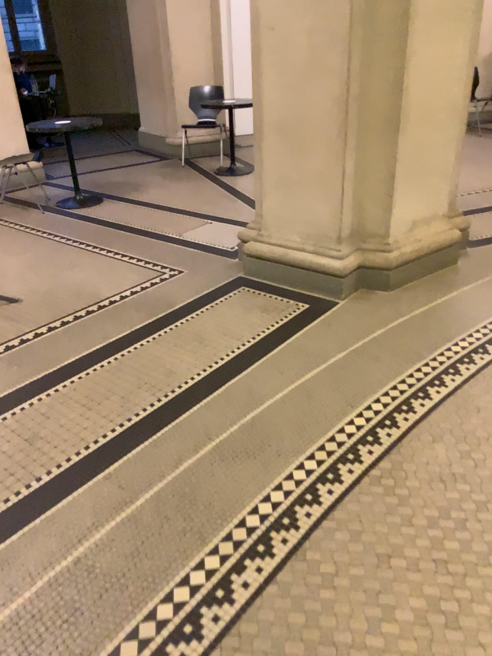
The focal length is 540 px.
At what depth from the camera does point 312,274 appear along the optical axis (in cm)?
313

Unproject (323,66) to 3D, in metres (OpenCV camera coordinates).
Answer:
(0.38, -1.24, 2.65)

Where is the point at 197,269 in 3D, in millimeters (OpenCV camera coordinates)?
(-308, -335, 3514)

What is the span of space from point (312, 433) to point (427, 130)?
1.90 metres

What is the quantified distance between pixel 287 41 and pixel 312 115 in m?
0.39

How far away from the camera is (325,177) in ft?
9.44

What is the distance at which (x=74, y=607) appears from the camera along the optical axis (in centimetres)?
143

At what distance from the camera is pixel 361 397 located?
221 cm

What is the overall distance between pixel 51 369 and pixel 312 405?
1.22 metres

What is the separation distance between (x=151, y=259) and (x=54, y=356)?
1.28m

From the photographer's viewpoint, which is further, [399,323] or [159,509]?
[399,323]

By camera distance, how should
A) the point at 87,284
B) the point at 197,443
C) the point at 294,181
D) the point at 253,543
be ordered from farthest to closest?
the point at 87,284, the point at 294,181, the point at 197,443, the point at 253,543

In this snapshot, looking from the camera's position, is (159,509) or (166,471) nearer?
(159,509)

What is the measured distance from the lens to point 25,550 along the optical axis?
1591 mm

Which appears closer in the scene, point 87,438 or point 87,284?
point 87,438

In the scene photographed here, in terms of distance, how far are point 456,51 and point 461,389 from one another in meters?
1.88

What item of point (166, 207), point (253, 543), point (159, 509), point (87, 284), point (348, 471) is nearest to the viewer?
point (253, 543)

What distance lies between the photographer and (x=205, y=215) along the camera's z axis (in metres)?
4.56

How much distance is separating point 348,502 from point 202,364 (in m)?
1.00

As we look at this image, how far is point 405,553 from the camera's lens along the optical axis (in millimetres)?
1541

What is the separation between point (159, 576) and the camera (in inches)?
59.0

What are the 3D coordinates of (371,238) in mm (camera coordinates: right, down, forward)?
(727, -473, 3111)

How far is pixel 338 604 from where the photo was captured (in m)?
1.41
